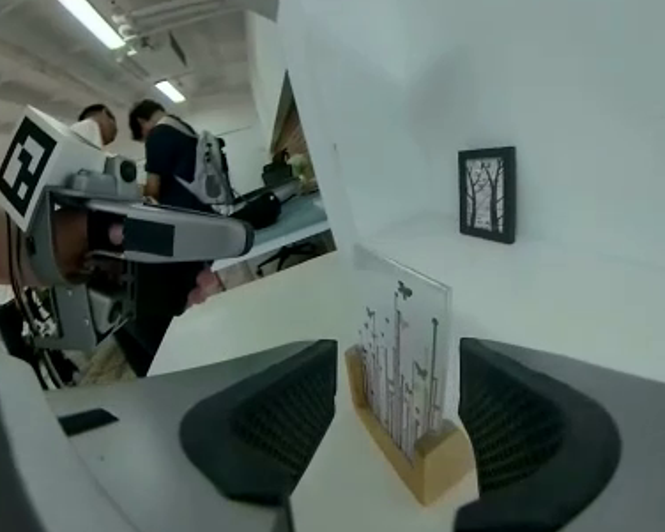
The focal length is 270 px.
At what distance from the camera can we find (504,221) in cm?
35.2

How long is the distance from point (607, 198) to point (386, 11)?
1.911 feet

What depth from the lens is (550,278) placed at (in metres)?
0.26

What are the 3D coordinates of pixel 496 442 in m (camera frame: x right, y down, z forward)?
(0.050, 0.062, 0.074)

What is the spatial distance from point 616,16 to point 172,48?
419.4 cm

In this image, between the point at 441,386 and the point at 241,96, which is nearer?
the point at 441,386

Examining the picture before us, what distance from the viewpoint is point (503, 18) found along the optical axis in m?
0.21

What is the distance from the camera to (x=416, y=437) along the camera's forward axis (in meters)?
0.14

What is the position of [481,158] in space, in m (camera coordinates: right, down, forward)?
(0.236, -0.169, 0.359)

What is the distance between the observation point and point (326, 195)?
81.7cm

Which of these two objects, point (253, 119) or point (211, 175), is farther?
point (253, 119)

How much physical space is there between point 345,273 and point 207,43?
4306 mm

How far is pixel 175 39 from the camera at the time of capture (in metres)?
2.59

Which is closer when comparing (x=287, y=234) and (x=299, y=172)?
(x=287, y=234)

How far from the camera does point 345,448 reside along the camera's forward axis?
20.1 cm

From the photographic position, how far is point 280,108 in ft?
6.09

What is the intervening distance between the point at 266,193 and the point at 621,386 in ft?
3.73
